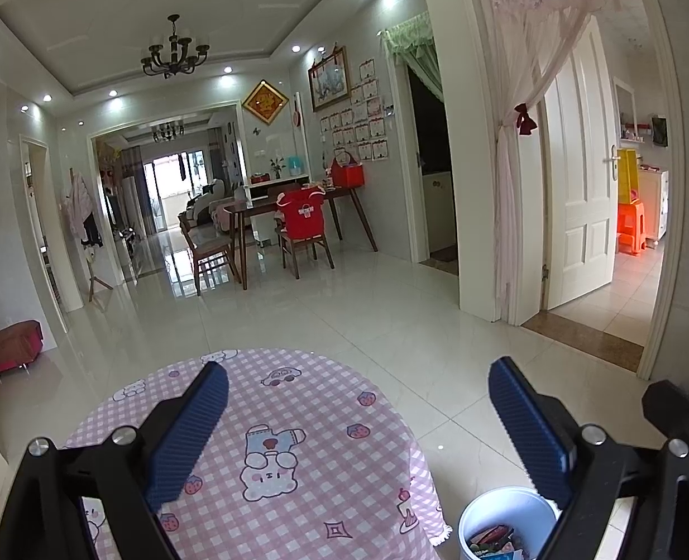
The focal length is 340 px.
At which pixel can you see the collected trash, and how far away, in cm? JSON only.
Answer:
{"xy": [497, 546], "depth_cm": 64.8}

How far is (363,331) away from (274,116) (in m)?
3.607

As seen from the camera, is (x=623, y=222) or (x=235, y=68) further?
(x=235, y=68)

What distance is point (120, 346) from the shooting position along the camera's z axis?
7.411 feet

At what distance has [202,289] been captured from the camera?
3.255 metres

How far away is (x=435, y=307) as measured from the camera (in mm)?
2201

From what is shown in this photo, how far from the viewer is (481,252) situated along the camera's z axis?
181.4 centimetres

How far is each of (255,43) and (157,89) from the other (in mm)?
1459

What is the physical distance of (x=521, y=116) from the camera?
1329mm

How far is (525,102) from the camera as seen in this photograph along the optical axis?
4.223 feet

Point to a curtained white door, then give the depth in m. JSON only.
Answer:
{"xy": [578, 164], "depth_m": 1.613}

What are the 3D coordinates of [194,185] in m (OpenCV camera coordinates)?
(-2.406, -1.483, 4.959)

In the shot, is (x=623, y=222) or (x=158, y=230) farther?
(x=158, y=230)

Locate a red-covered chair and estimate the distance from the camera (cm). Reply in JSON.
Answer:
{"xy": [301, 220], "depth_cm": 297.7}

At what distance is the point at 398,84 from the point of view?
8.237 ft

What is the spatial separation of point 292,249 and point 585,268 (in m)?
2.439

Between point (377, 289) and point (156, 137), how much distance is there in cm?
438.9

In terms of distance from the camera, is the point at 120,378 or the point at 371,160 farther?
the point at 371,160

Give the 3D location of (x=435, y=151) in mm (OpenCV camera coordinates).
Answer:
(795, -1123, 2779)

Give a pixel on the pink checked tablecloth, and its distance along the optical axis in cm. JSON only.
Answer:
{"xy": [271, 499], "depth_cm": 33.8}

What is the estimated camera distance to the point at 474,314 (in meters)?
2.006
